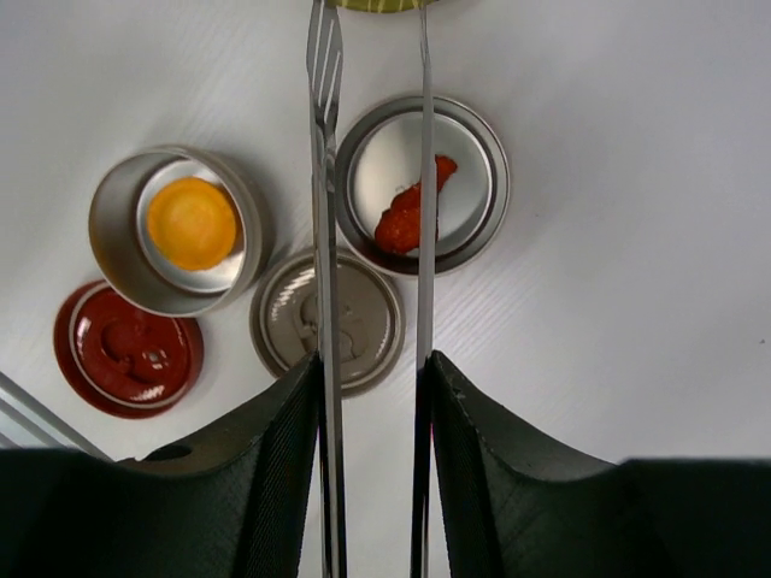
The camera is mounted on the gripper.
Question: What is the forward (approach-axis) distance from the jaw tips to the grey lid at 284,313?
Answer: About 13.8 cm.

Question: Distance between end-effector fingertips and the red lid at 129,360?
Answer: 31.1 cm from the fingertips.

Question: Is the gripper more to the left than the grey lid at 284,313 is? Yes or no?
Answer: no

